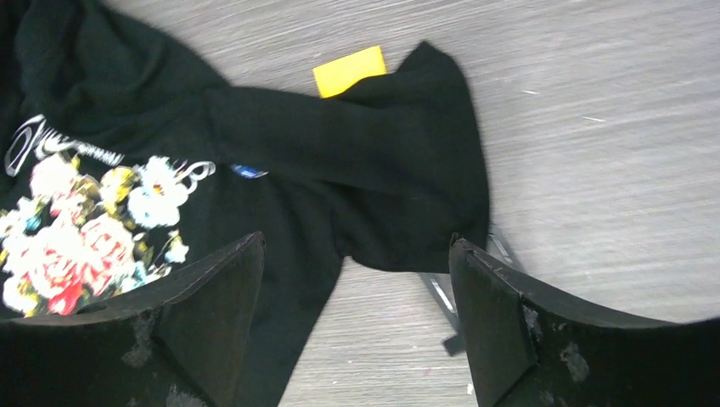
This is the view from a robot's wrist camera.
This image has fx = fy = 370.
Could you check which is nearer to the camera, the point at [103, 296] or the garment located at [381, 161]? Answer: The garment located at [381, 161].
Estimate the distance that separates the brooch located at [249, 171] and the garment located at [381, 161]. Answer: 4.4 inches.
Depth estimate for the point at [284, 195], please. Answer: 12.1 inches.
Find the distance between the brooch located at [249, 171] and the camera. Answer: 12.1 inches.
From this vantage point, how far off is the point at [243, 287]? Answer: 4.9 inches.
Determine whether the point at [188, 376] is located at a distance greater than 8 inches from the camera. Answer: Nope.
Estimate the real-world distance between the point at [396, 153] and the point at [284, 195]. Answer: 3.9 inches.
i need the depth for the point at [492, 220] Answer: 11.0 inches.
